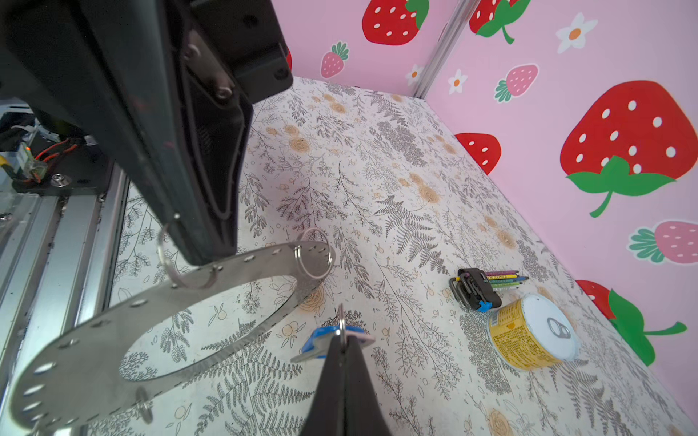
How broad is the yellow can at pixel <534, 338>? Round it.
around 9 cm
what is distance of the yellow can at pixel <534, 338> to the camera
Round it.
around 28 cm
